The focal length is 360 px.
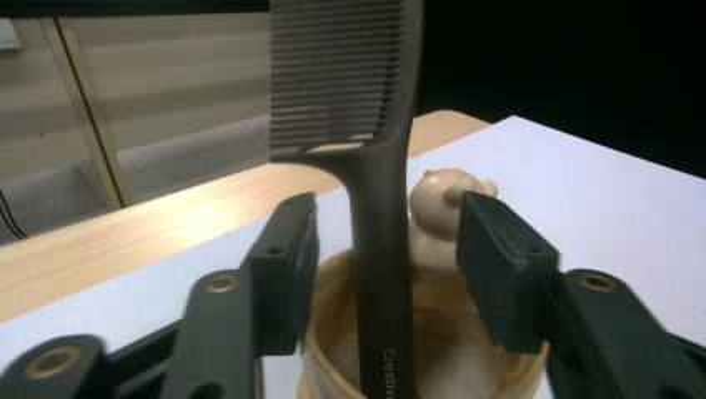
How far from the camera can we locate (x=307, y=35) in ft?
0.30

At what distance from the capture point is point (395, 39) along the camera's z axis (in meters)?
0.09

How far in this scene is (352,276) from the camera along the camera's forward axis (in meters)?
0.12

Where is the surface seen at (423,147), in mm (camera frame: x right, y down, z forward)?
(84, -61, 422)

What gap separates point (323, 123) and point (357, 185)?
0.070 ft

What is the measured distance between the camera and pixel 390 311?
109 mm

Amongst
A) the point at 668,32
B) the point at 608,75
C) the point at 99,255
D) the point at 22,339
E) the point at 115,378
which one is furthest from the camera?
the point at 608,75

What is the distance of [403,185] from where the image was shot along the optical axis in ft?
0.37

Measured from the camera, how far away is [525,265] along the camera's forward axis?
66 mm

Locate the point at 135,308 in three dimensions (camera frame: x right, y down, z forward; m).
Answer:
(-0.113, 0.057, 0.186)

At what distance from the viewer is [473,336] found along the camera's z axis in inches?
5.34

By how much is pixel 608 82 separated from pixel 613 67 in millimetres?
26

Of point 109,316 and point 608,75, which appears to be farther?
point 608,75

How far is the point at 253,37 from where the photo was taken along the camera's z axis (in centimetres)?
125.8

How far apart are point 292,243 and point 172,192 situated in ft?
4.83

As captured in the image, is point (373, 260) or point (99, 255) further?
point (99, 255)

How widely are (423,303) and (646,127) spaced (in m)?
0.69

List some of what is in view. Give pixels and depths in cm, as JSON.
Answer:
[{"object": "dark comb", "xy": [378, 250], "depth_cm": 10.9}]
